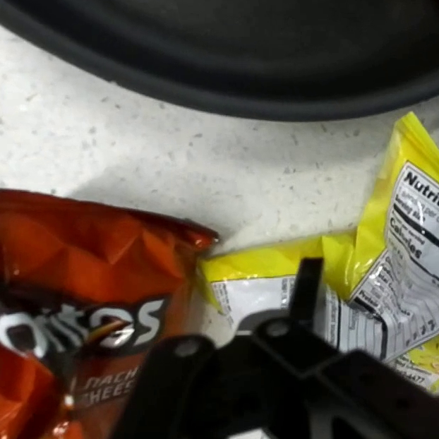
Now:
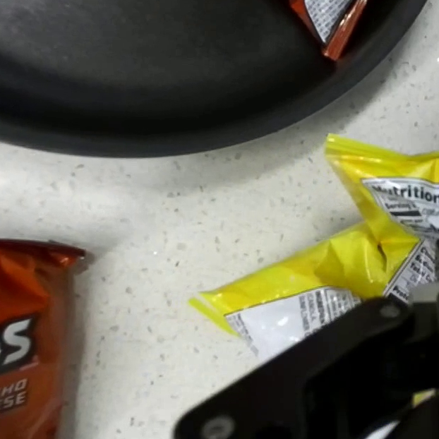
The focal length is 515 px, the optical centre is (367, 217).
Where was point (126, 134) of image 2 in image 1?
[268, 95]
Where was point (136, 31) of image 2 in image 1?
out of view
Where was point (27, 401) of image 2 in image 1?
hidden
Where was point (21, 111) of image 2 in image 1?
[155, 68]
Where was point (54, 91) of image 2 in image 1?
[181, 51]
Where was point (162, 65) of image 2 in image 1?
[289, 29]
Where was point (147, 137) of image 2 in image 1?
[291, 99]
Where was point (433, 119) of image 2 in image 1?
out of view
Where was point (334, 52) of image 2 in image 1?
out of view
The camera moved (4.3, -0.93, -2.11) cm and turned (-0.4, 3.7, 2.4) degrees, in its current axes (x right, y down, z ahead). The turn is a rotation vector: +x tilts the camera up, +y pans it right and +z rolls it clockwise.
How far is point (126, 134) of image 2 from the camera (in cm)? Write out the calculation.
Same point in image 1: (268, 95)
Lens distortion: small
Without the rotation = (268, 95) rotated by (0.4, -3.7, -2.4) degrees = (228, 94)
Shift in x = 228 - 126 = 102 px
Pixels from centre = 228 - 367 = -139 px
Depth = (focal length * move right - pixels from centre * move ahead) / shift = (515 * 4.3 - (-139) * (-2.11)) / 102 = (2214.5 - 293.29) / 102 = 1921.21 / 102 = 18.8 cm
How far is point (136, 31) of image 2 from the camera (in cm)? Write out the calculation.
Same point in image 1: out of view, so can't triangulate
Estimated depth ~ 22.6 cm
